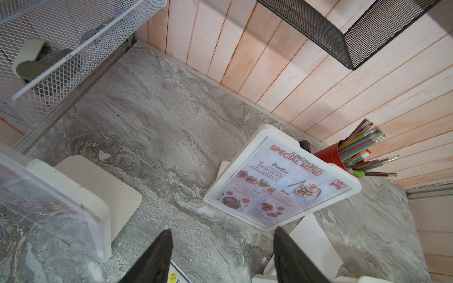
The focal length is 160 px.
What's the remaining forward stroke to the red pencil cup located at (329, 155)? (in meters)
0.280

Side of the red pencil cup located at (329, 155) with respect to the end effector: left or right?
right

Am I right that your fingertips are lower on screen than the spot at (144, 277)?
no

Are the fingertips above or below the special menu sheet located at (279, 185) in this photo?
below

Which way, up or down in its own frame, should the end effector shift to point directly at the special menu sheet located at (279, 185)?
down

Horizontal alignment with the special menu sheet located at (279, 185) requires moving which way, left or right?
right

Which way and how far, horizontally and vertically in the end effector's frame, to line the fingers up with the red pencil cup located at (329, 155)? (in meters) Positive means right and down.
0.268, 0.115

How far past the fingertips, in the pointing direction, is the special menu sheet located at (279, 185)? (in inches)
5.2

